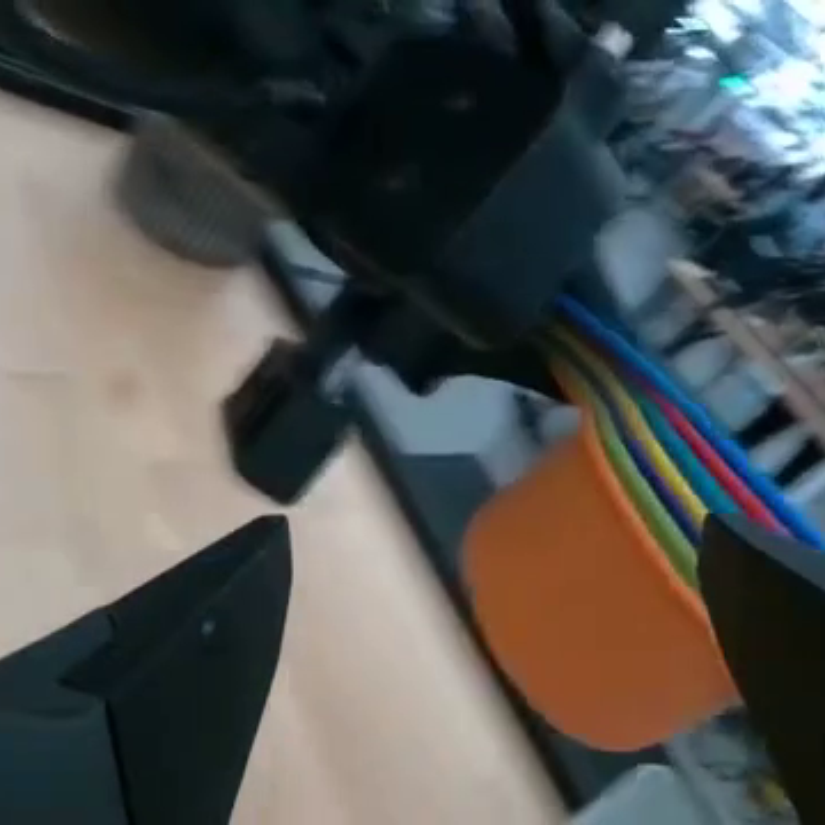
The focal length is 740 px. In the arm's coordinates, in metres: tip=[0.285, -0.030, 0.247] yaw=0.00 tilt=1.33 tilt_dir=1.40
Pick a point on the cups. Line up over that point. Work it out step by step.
Cups: at (587, 601)
Going straight down, the gripper lands: below the image
Gap right in the image ≈ 0.070 m
Gap up in the image ≈ 0.048 m
Image right, in the arm's axes = (cos(yaw), sin(yaw)) = (cos(0.00), sin(0.00)) = (1.000, 0.000)
Image up, in the arm's axes = (-sin(yaw), cos(yaw)) = (0.000, 1.000)
Move = gap right × image right + gap up × image up = 0.070 × (1.000, 0.000) + 0.048 × (0.000, 1.000) = (0.070, 0.048) m
Target = tip + move = (0.285, -0.030) + (0.070, 0.048) = (0.355, 0.018) m
Length of the move = √(0.070² + 0.048²) = 0.085 m
Lined up before moving (within 0.02 m)? 0.085 ≥ 0.02, so no
